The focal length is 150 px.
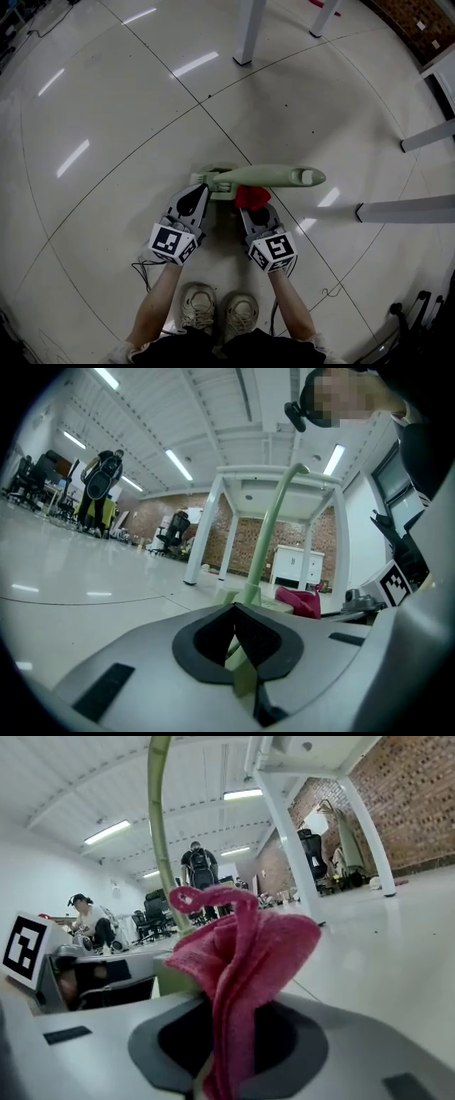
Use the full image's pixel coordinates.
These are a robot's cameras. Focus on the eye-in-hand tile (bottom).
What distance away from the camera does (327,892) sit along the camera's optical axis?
94.35 inches

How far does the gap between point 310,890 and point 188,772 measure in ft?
10.977

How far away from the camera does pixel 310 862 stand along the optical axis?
217.1cm

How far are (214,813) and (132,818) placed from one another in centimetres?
217.5

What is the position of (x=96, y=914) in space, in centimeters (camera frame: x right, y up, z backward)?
(-176.9, 3.8, -170.2)

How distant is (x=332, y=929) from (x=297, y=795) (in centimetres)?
408.3

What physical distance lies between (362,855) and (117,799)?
14.774 feet

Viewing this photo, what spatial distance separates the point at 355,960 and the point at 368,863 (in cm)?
264.1

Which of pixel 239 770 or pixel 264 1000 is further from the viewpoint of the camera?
pixel 239 770

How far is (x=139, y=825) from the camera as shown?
3.164 metres

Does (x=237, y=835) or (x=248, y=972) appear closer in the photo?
(x=248, y=972)

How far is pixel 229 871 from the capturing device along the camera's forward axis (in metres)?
5.928

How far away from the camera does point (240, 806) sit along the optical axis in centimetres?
365.6

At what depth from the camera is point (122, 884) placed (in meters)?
4.915

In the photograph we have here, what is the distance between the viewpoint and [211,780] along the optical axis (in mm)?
2557

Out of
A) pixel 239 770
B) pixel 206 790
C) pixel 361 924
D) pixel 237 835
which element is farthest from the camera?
pixel 237 835

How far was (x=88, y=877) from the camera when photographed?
10.800 feet

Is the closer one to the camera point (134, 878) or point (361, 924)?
point (361, 924)

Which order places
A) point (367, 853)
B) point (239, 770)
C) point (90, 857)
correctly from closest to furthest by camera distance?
point (367, 853), point (239, 770), point (90, 857)

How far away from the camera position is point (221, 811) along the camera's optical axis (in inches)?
146.18

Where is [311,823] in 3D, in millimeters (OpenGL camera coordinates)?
(1560, 1737, -2320)

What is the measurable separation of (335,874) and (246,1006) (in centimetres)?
268.7

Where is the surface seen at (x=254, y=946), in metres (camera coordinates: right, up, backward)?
(0.015, -0.015, -0.082)
